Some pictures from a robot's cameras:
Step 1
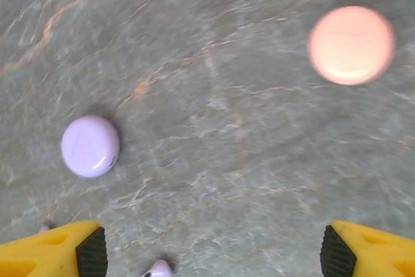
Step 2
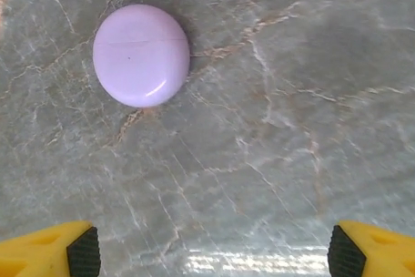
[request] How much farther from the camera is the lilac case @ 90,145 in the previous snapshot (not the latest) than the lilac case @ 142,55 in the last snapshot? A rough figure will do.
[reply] 4 inches
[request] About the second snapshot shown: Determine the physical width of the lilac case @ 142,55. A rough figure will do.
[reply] 2 inches
